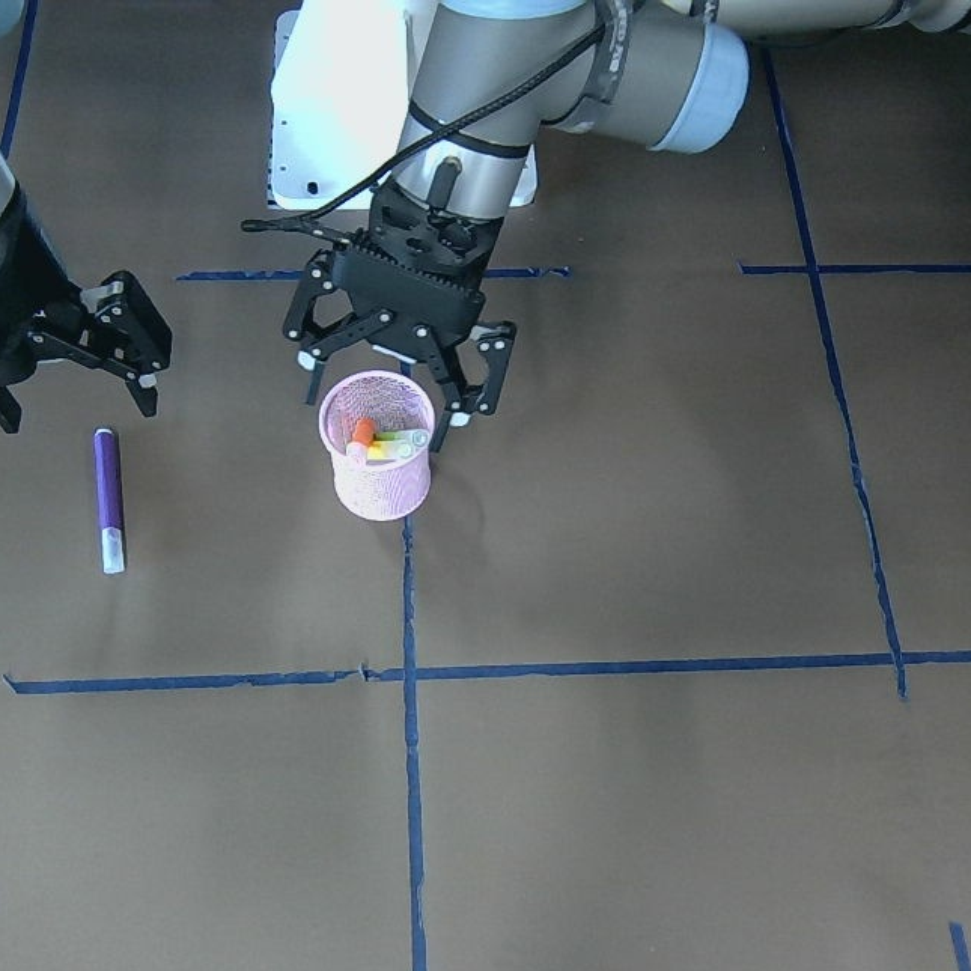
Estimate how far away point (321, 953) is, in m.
0.75
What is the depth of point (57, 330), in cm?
60.4
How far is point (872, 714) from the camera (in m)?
0.84
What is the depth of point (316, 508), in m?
0.89
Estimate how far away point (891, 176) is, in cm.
107.3
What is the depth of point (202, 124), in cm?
106.3
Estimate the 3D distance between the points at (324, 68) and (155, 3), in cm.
25.5
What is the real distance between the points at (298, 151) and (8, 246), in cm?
55.7
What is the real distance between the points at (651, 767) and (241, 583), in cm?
36.3
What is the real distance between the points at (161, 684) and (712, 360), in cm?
56.8
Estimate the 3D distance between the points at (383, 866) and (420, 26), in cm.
71.4
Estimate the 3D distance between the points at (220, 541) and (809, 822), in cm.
52.7
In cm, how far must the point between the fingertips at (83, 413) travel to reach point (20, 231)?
16.4
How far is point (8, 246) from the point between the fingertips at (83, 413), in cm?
16.4
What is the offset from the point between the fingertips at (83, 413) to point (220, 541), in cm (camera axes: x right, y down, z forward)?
4.1, 8.2, 19.5
